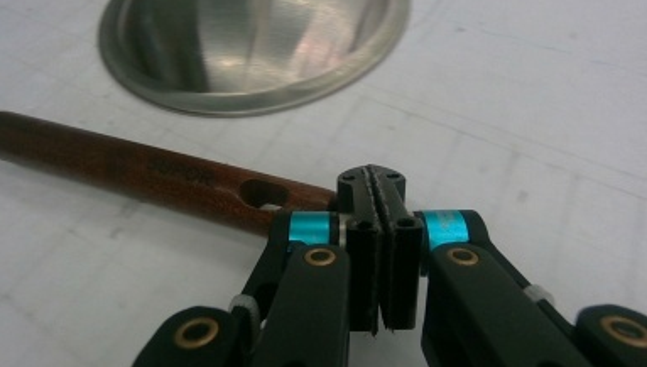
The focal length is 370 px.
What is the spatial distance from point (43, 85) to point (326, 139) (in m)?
0.128

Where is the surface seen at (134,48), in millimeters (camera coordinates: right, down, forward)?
(-83, -59, 162)

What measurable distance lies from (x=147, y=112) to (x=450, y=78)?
0.396ft

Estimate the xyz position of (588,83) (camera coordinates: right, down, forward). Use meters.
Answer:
(0.103, -0.039, 0.139)

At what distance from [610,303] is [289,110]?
4.63 inches

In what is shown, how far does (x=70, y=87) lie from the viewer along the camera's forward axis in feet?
0.515

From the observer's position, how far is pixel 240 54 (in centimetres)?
15.2

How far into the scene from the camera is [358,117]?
13.7 centimetres

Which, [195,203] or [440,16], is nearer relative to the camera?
[195,203]

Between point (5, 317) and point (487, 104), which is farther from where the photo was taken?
point (487, 104)

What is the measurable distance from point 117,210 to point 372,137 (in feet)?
0.297

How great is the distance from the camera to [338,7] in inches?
6.39

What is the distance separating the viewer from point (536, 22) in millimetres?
160

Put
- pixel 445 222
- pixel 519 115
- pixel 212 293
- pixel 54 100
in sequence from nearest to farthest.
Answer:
1. pixel 445 222
2. pixel 212 293
3. pixel 519 115
4. pixel 54 100

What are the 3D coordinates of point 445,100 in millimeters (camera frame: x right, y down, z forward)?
(46, -32, 139)

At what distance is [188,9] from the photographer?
16.8cm

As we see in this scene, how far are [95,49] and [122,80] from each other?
0.031 metres

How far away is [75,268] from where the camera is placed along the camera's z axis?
113 mm

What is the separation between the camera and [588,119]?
130 millimetres

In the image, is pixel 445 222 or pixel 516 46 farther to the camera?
pixel 516 46

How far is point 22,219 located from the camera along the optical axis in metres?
0.124

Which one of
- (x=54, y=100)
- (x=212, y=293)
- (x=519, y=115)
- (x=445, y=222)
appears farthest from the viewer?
(x=54, y=100)

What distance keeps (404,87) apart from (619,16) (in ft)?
0.347
